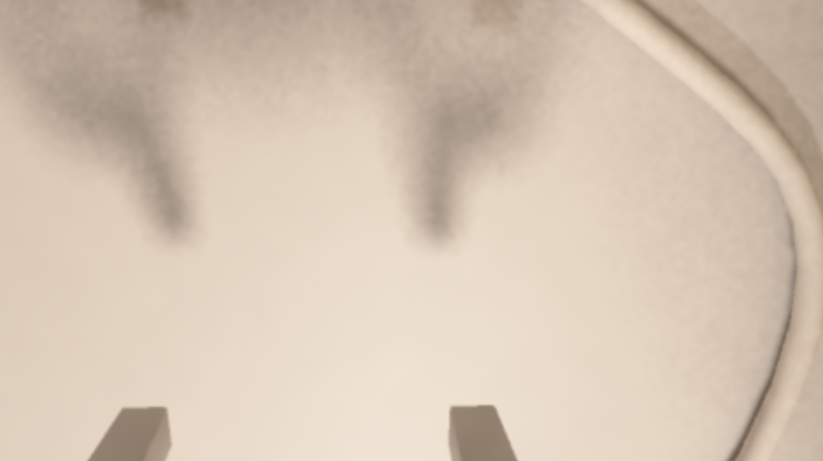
**Please identify which of point column 715, row 144 and point column 190, row 99 is closest to the gripper fingertips.
Options: point column 715, row 144 | point column 190, row 99**
point column 190, row 99

